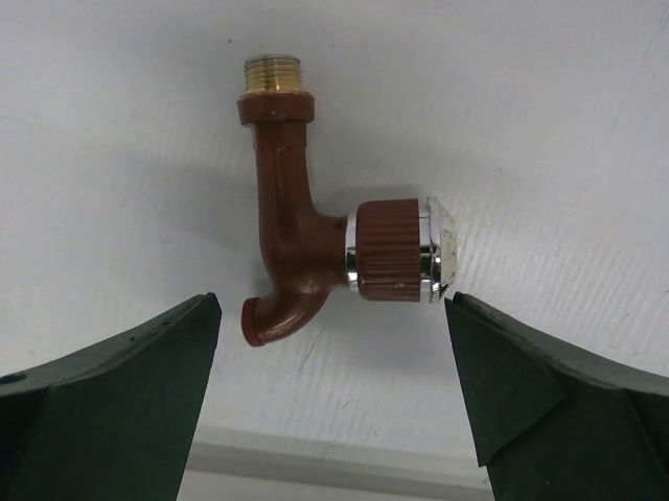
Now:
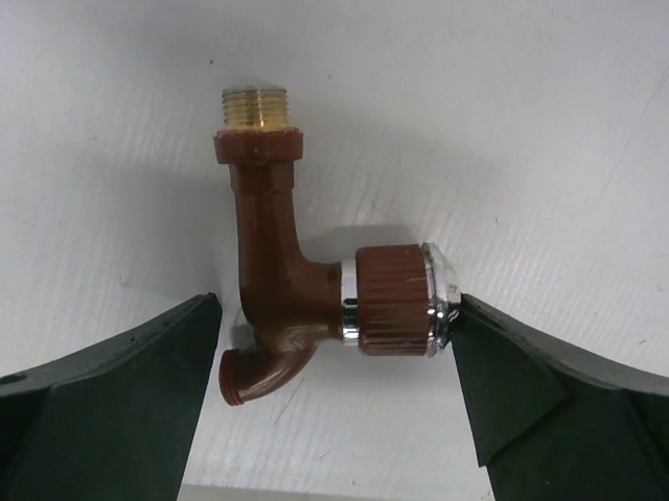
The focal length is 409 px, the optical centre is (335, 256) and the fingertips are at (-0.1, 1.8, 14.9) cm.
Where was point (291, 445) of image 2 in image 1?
[314, 393]
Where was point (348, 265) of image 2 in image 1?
[352, 217]
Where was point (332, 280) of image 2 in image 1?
[338, 229]
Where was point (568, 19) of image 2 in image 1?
out of view
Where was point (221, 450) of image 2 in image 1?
[250, 395]
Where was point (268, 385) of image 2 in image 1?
[286, 327]
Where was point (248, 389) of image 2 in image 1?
[268, 331]
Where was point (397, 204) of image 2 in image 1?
[401, 164]
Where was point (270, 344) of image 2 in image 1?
[286, 289]
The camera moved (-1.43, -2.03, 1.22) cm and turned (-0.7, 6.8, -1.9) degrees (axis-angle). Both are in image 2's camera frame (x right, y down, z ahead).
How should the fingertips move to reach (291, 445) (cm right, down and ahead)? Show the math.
Same point in image 1: (314, 393)
Lens distortion: small
Corrected for the turn = (314, 393) rotated by (0.7, -6.8, 1.9) degrees = (260, 388)
Shift in y = 388 − 445 = -57 px
Pixels from centre = 388 − 256 = 132 px
Depth = (focal length × move down − pixels from centre × move ahead) ÷ shift = (409 × (-2.03) − 132 × 1.22) ÷ (-57) = (-830.27 − 161.04) ÷ (-57) = -991.31 ÷ (-57) = 17.4 cm
Right of the camera = (x − centre x) × depth ÷ focal length = (291 − 335) × 17.4 ÷ 409 = -1.9 cm
Down from the camera = (y − centre y) × depth ÷ focal length = (445 − 256) × 17.4 ÷ 409 = 8.0 cm
Offset = (right, down, depth) − fingertips = (-1.9, 8.0, 17.4) − (-0.1, 1.8, 14.9) = (-1.8, 6.2, 2.5) cm
Would the fingertips close on that exact spot? no
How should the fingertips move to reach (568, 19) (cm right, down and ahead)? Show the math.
Same point in image 1: out of view, so can't triangulate
Depth by eye ≈ 14.0 cm
Right of the camera ≈ 8.1 cm
Down from the camera ≈ -8.2 cm
Offset = (right, down, depth) − fingertips = (8.1, -8.2, 14.0) − (-0.1, 1.8, 14.9) = (8.2, -10.0, -0.9) cm
Would the fingertips close on that exact spot? no
